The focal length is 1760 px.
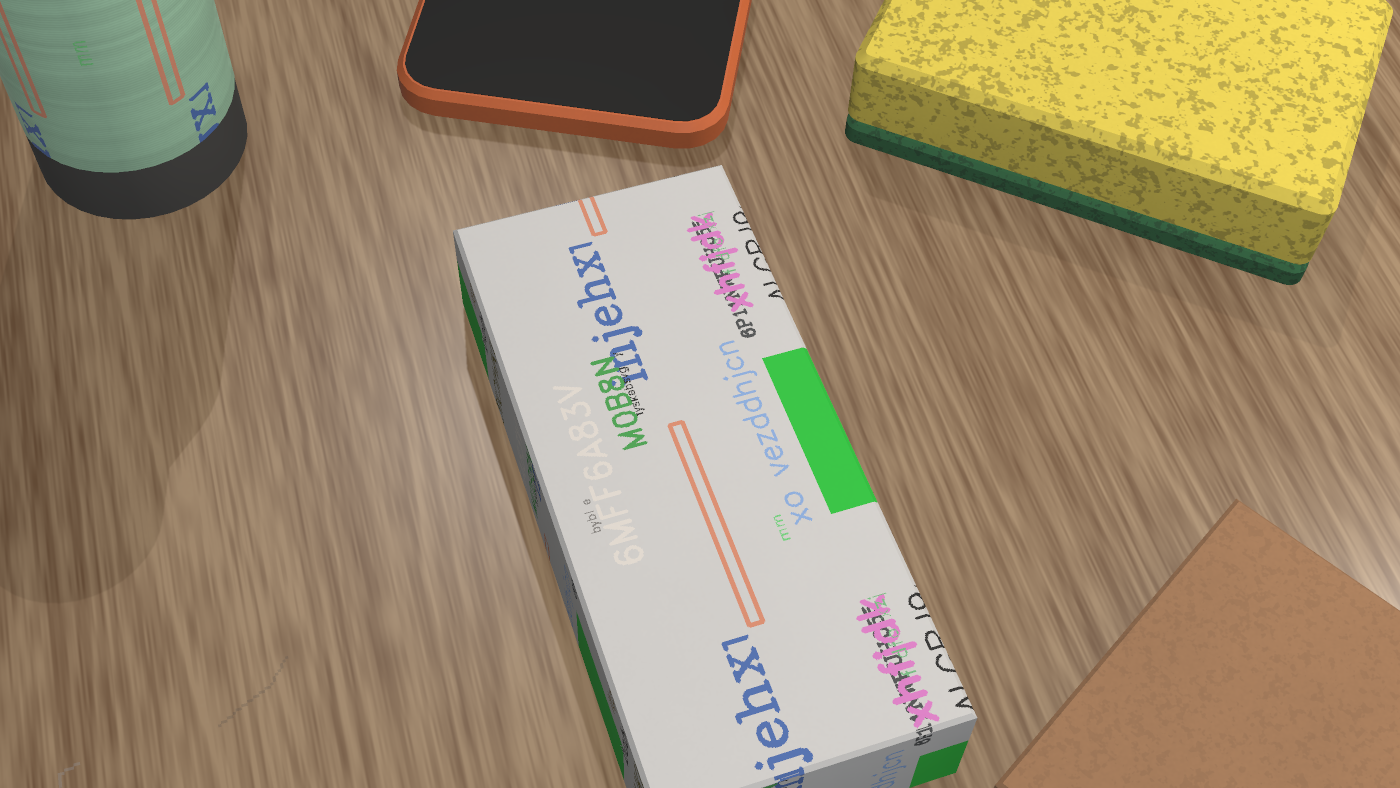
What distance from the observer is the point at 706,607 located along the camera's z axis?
29.5 cm

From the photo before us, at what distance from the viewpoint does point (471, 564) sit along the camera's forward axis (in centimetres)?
32.7

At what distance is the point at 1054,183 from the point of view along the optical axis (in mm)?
371

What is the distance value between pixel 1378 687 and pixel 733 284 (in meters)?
0.13

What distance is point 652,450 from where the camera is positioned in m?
0.31

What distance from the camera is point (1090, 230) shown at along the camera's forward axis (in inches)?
14.79

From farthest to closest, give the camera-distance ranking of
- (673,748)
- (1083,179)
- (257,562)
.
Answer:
(1083,179)
(257,562)
(673,748)

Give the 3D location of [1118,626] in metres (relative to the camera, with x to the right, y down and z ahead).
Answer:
(0.077, 0.043, 0.323)

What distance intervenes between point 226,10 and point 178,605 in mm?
153

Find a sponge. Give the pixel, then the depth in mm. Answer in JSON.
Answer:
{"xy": [1135, 111], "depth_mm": 360}

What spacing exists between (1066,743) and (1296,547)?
5.8cm

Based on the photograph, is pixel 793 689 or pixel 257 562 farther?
pixel 257 562

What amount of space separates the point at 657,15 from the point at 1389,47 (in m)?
0.17

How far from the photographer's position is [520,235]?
33.9 centimetres

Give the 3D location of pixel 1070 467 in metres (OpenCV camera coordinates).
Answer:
(0.072, 0.014, 0.342)

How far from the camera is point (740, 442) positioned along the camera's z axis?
31.4cm

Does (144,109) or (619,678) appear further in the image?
(144,109)

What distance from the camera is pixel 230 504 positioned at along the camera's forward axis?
33.2 cm
